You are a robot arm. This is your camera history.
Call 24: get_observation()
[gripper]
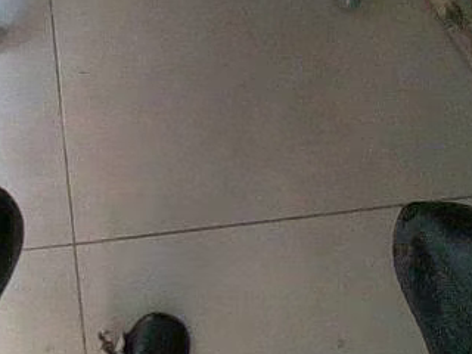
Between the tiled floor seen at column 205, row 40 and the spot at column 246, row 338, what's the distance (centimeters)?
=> 32.0 cm.
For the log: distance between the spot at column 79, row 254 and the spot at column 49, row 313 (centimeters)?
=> 7.0 cm.
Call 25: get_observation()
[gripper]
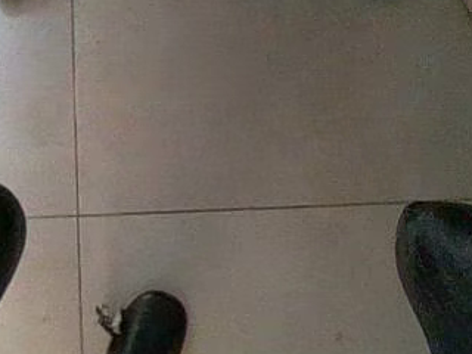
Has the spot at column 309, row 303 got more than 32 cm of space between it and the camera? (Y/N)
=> Y.
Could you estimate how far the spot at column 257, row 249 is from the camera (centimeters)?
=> 63.3 cm.
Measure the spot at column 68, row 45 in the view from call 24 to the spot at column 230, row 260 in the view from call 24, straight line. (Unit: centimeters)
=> 29.4 cm.
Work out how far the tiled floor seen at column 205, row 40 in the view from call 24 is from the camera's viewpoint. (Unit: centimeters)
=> 64.7 cm.
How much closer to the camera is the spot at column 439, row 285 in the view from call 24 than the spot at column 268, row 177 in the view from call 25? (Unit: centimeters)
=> 54.7 cm.
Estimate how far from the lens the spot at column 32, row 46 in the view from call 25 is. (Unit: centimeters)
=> 61.8 cm.
